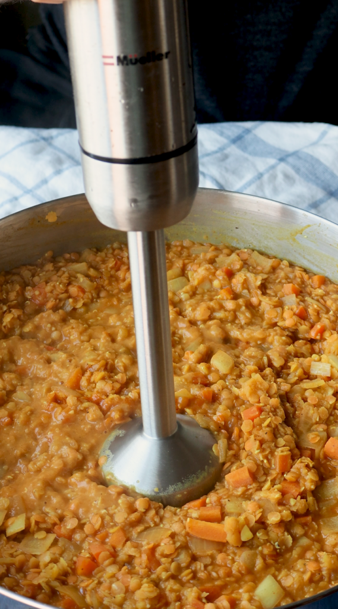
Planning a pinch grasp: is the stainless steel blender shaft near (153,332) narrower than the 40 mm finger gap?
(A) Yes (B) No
A
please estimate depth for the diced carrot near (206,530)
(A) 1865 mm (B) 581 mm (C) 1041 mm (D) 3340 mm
B
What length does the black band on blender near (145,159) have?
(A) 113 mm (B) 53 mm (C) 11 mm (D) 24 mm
B
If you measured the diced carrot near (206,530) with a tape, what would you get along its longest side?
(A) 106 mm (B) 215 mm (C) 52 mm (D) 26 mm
D
